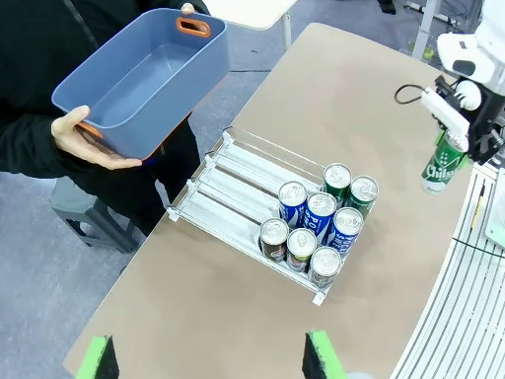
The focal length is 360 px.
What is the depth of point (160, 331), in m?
0.708
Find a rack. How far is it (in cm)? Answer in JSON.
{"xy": [230, 199], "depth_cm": 77.8}
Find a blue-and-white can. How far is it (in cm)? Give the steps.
Location: (322, 202)
Edges: (305, 210), (331, 221)
Size in pixels = sqrt((331 - 305)^2 + (221 - 210)^2) = 28 px
Physical size ≈ 4.8 cm
Distance from the camera = focal length * physical size / size in pixels = 360 * 4.8 / 28 = 61.7 cm
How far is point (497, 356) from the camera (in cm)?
64.2
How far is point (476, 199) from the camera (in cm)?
79.6
